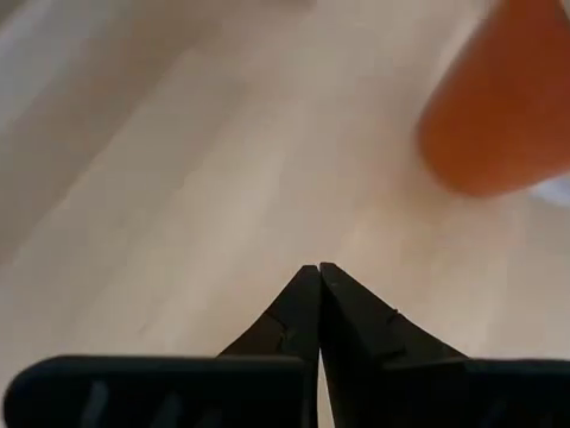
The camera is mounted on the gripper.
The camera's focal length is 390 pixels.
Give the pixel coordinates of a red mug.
(529, 108)
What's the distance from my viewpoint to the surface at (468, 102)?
It's about 0.205 m away.
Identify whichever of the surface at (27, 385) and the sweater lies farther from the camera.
I can't find the sweater in this picture.
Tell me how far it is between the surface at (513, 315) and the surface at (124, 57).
Around 0.288 m, point to point.
